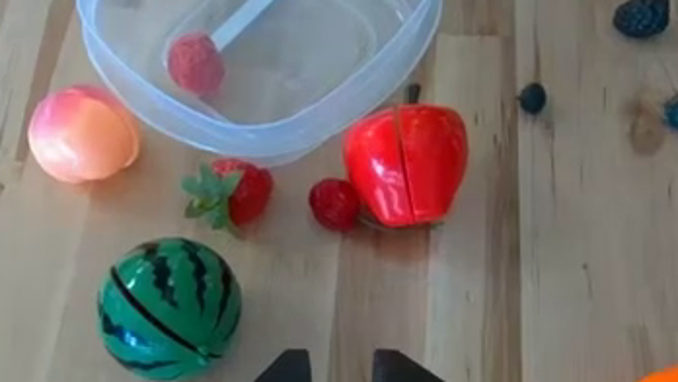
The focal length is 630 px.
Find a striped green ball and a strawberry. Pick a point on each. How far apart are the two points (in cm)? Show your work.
Striped green ball: pixel (170, 295), depth ~ 25.1 cm
Strawberry: pixel (232, 188), depth ~ 30.3 cm
Offset across the image ~ 5.3 cm
Depth offset = 30.3 - 25.1 = 5.2 cm
Total distance = sqrt(offset across the image**2 + depth offset**2) = sqrt(5.3**2 + 5.2**2) = 7.4 cm
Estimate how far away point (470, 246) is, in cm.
30.9
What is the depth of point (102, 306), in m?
0.260
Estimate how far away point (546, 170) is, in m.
0.321
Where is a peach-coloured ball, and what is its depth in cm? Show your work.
Position in the image: (84, 131)
Opposite edges: (35, 157), (127, 111)
Size in the image = sqrt((127 - 35)**2 + (157 - 111)**2) = 103 px
True size ~ 5.2 cm
Distance from the camera = focal length * true size / size in the image = 630 * 5.2 / 103 = 31.8 cm
